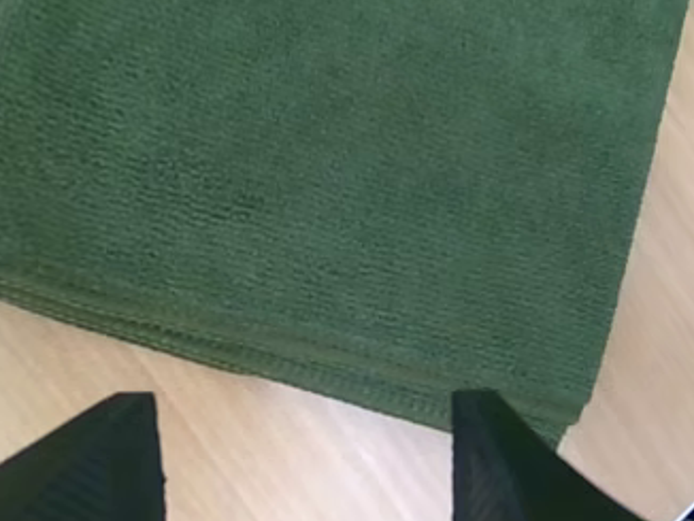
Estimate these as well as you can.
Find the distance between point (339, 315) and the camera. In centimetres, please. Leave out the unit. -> 21.4
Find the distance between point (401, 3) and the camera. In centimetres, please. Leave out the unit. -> 22.1
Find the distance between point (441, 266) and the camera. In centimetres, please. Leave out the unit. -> 22.1
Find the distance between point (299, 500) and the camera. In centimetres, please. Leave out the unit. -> 22.3
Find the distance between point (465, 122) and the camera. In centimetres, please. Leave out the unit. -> 22.3
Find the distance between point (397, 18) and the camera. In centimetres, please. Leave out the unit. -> 22.0
